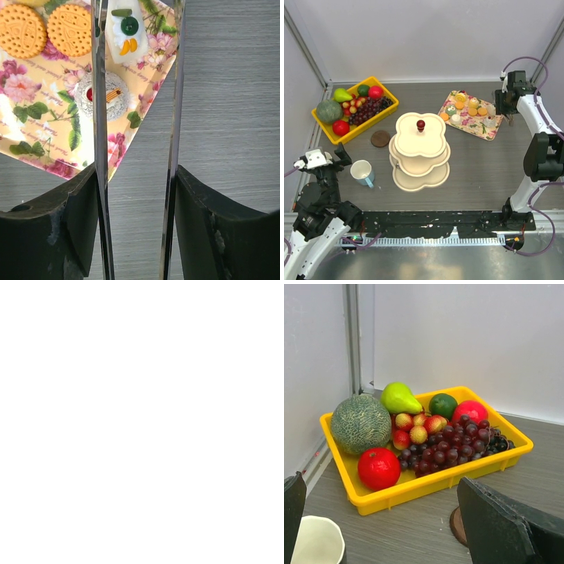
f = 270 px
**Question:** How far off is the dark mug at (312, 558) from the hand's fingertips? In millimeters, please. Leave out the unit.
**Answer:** 280

